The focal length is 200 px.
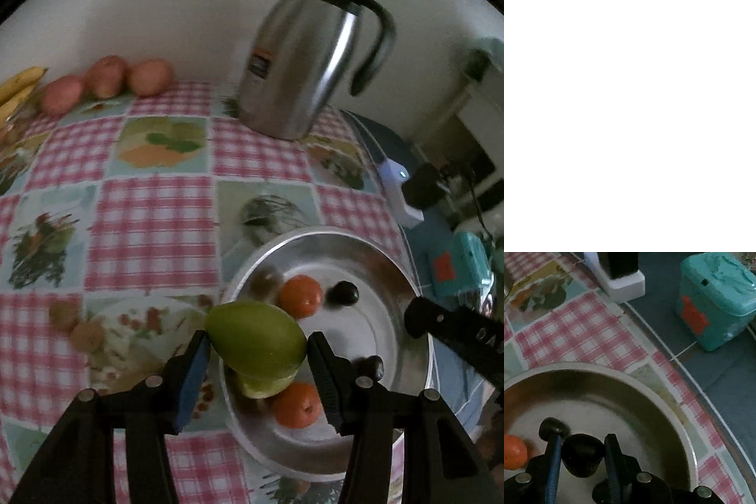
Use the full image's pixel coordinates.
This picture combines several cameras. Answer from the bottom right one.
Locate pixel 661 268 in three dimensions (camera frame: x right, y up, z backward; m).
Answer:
(0.056, 0.165, -0.276)

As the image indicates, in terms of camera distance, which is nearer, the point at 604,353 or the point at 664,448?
the point at 664,448

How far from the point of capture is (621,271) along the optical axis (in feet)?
0.71

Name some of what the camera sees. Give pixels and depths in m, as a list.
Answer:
- teal box [718, 293]: 0.153 m
- dark plum [583, 453]: 0.106 m
- bowl [646, 393]: 0.169 m

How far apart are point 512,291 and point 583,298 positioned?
0.426 ft

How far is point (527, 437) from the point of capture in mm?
182

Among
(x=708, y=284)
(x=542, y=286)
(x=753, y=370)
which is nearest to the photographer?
(x=708, y=284)

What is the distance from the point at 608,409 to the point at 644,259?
0.793 feet

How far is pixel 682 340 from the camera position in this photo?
22.8cm

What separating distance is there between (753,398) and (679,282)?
18.2 centimetres

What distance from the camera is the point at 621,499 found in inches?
2.78

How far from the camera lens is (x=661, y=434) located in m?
0.17

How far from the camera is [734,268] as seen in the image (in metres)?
0.16

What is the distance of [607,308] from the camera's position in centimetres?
24.2

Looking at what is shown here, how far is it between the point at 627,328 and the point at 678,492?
7.40 inches

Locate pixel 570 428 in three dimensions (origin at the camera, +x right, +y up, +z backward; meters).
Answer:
(-0.057, -0.050, -0.188)

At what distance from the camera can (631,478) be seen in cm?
8.1

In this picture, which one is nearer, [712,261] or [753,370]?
[712,261]
